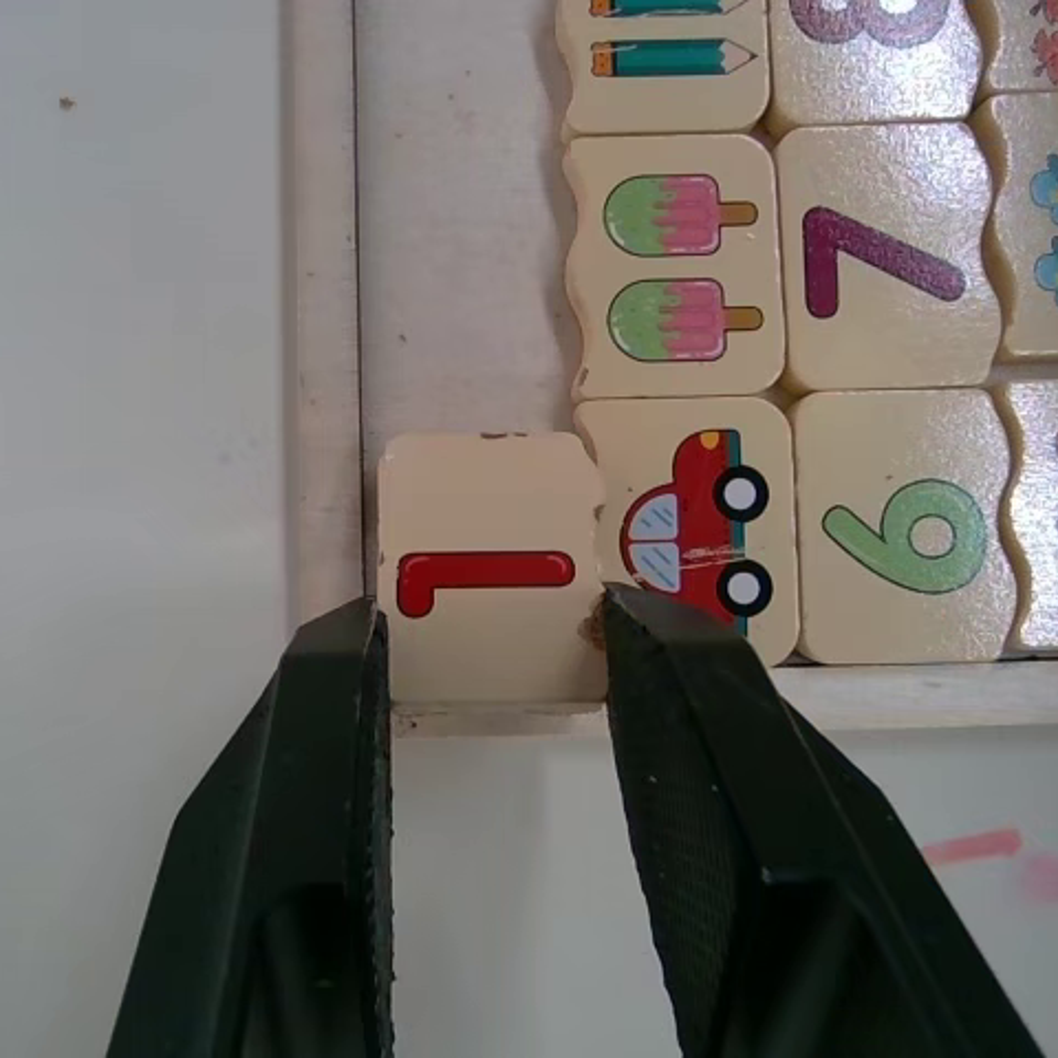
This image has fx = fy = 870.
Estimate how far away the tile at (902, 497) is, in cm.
11.4
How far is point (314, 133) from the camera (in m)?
0.118
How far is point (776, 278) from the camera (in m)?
0.113
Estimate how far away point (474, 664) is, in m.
0.095
